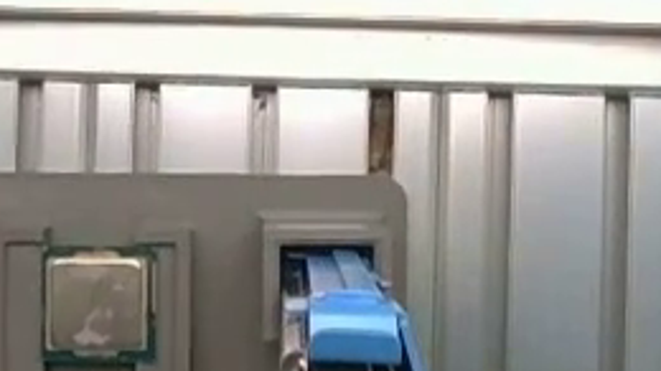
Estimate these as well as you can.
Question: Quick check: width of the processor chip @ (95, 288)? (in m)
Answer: Around 0.03 metres across.

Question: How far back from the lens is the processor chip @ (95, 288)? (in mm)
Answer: It's about 320 millimetres away.

